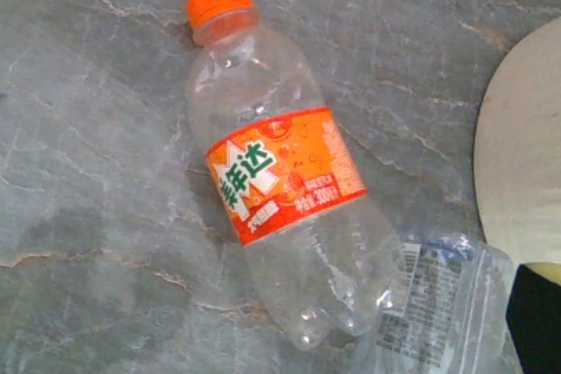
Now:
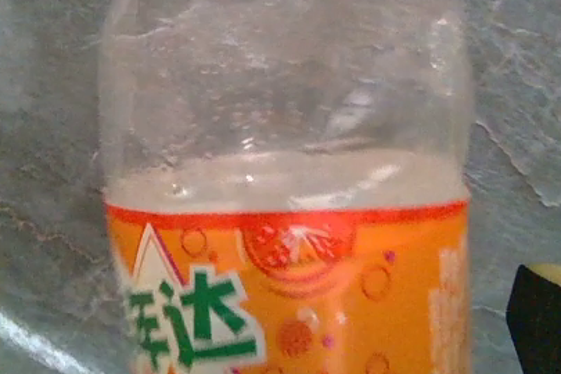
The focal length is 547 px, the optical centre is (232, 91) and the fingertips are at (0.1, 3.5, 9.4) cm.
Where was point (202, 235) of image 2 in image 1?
[245, 133]
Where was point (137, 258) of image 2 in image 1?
[227, 155]
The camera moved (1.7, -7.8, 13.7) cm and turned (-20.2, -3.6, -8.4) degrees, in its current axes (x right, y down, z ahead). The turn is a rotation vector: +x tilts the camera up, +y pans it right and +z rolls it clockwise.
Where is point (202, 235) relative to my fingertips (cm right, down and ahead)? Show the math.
In image 1: (245, 133)
Lens distortion: small
Without the rotation = (245, 133) rotated by (20.2, 3.6, 8.4) degrees = (289, -59)
Parallax in y = -59 - 235 = -294 px
Pixels from centre = -59 - 91 = -150 px
Depth = (focal length * move down - pixels from centre * move ahead) / parallax = (547 * (-7.8) - (-150) * 13.7) / (-294) = (-4266.6 - (-2055)) / (-294) = -2211.6 / (-294) = 7.5 cm
Right of the camera = (x - centre x) * depth / focal length = (202 - 232) * 7.5 / 547 = -0.4 cm
Down from the camera = (y - centre y) * depth / focal length = (235 - 91) * 7.5 / 547 = 2.0 cm
From the fingertips = (right, down, depth) - fingertips = (-0.4, 2.0, 7.5) - (0.1, 3.5, 9.4) = (-0.5, -1.5, -1.9) cm
Would the fingertips close on that exact spot? no
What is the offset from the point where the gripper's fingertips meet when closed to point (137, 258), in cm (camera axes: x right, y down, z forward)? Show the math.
In image 1: (227, 155)
Lens distortion: small
Without the rotation = (227, 155) rotated by (20.2, 3.6, 8.4) degrees = (267, -39)
Parallax in y = -39 - 258 = -297 px
Pixels from centre = -39 - 91 = -130 px
Depth = (focal length * move down - pixels from centre * move ahead) / parallax = (547 * (-7.8) - (-130) * 13.7) / (-297) = (-4266.6 - (-1781)) / (-297) = -2485.6 / (-297) = 8.4 cm
Right of the camera = (x - centre x) * depth / focal length = (137 - 232) * 8.4 / 547 = -1.5 cm
Down from the camera = (y - centre y) * depth / focal length = (258 - 91) * 8.4 / 547 = 2.6 cm
From the fingertips = (right, down, depth) - fingertips = (-1.5, 2.6, 8.4) - (0.1, 3.5, 9.4) = (-1.6, -0.9, -1.0) cm
Would the fingertips close on that exact spot? maybe
